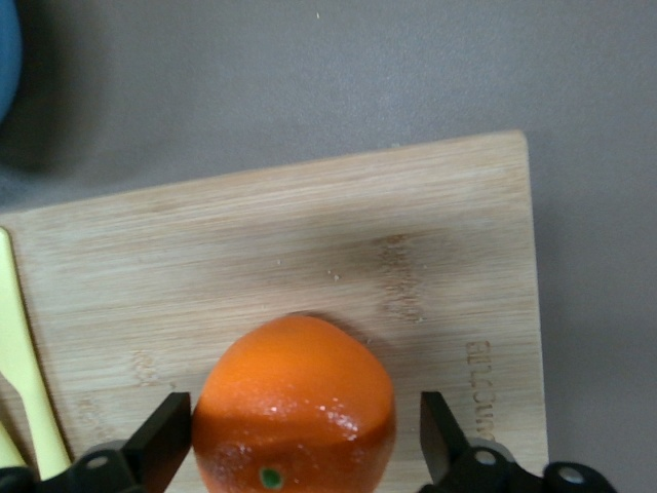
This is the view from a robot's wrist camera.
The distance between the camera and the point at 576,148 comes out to 16.3 cm.
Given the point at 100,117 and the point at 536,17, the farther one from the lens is the point at 100,117.
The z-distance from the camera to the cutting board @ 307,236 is 16.9 cm.
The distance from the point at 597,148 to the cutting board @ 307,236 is 12.5 cm.
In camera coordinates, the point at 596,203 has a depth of 16.6 cm.
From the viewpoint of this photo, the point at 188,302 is 17.9 cm away.
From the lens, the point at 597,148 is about 16.2 cm away.
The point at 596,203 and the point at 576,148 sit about 2.5 cm from each other.
